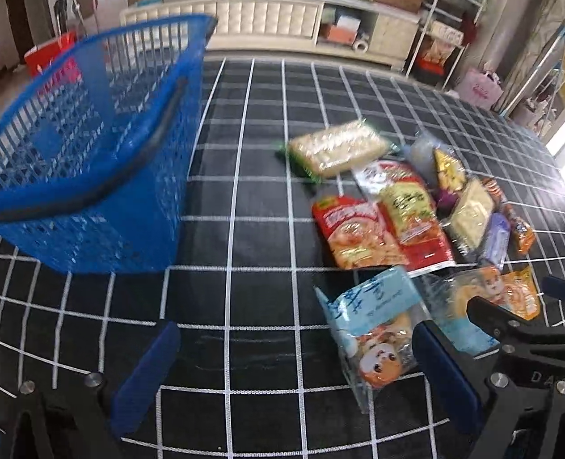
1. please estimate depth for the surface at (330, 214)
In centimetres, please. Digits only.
21.9
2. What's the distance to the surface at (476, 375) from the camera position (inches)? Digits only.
2.4
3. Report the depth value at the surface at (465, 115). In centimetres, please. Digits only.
38.6
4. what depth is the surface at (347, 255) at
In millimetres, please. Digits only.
188
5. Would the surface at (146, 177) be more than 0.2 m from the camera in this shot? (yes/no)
No
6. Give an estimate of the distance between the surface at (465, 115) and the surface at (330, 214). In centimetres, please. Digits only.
39.1
